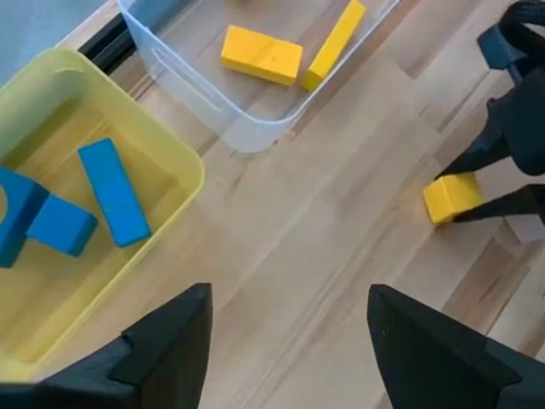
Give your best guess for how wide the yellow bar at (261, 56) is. About 3 cm
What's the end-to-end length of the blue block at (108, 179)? About 7 cm
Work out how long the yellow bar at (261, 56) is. About 6 cm
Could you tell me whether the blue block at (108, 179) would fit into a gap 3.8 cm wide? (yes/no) Yes
